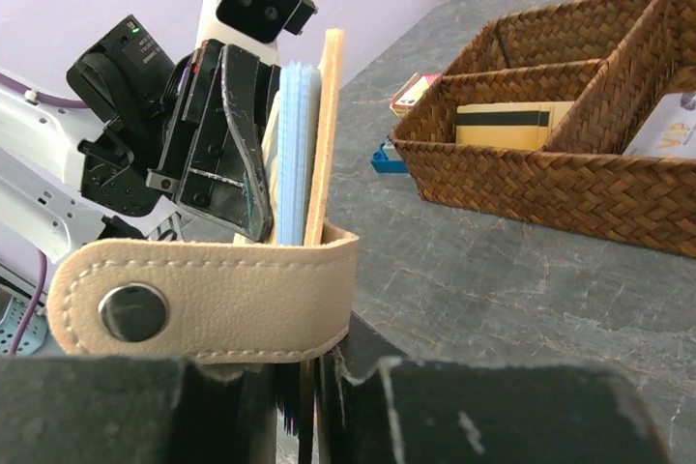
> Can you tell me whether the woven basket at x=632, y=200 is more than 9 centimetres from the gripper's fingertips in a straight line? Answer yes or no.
yes
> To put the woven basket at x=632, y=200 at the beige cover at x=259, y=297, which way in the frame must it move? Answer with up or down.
down
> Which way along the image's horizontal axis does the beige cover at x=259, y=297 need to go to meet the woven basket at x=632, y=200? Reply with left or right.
right
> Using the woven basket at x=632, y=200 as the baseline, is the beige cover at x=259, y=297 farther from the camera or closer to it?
closer
